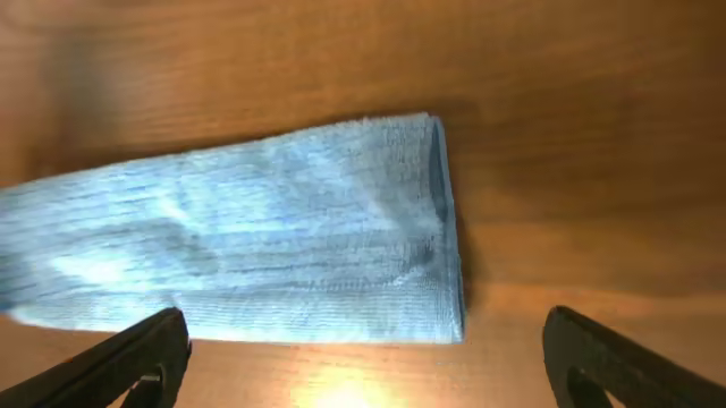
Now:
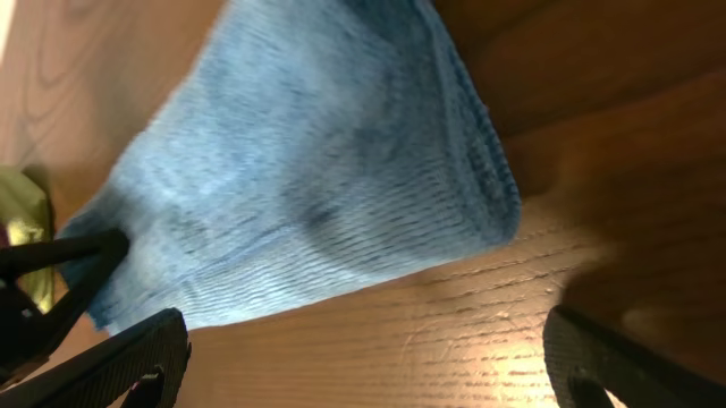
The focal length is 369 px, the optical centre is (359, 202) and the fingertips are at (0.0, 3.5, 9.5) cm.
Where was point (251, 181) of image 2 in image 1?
[283, 241]
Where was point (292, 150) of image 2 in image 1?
[336, 237]
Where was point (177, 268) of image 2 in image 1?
[167, 281]
